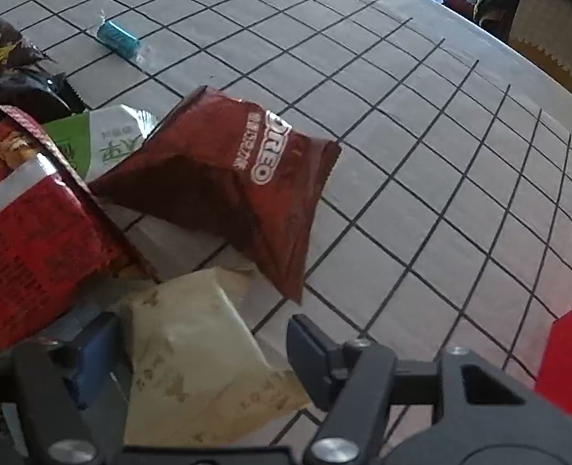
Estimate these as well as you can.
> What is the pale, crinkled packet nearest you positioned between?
Your gripper's fingers
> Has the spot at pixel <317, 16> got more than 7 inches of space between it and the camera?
Yes
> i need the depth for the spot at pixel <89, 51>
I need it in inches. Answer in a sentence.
The spot at pixel <89, 51> appears at a camera distance of 10.4 inches.
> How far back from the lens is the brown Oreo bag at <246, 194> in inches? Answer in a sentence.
From the lens, the brown Oreo bag at <246, 194> is about 6.7 inches away.
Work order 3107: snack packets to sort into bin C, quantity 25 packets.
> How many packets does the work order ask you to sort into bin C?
25 packets
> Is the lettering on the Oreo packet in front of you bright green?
No, the lettering on the Oreo packet is white.
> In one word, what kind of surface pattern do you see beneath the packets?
Grid
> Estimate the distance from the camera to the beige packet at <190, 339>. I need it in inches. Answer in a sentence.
The depth at the beige packet at <190, 339> is 4.9 inches.
